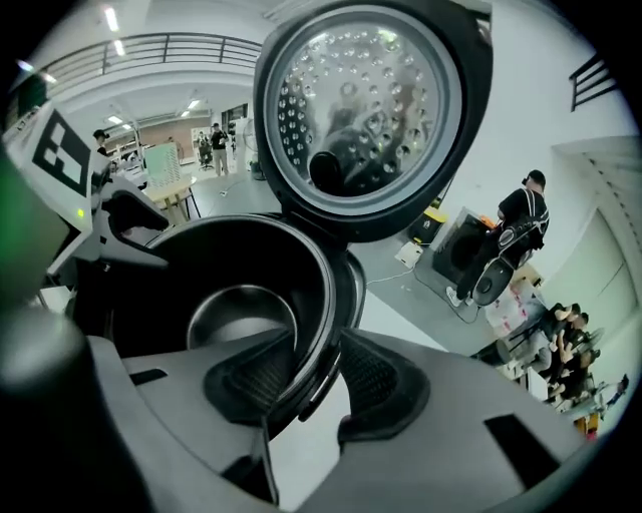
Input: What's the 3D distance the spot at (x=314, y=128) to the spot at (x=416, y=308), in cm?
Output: 160.5 centimeters
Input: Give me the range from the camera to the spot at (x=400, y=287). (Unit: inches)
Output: 56.3 inches
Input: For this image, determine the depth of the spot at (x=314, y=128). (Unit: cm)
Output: 15.1 centimeters
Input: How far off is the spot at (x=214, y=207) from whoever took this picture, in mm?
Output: 2077 millimeters
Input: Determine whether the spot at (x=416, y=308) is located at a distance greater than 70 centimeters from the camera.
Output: Yes
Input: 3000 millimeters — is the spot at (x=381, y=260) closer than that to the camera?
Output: Yes
